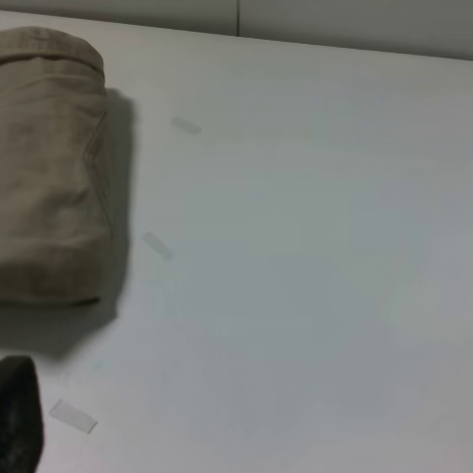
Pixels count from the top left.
* **the jeans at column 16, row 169 left/right of gripper:** left
* **distance camera to the jeans (cm):** 41.7
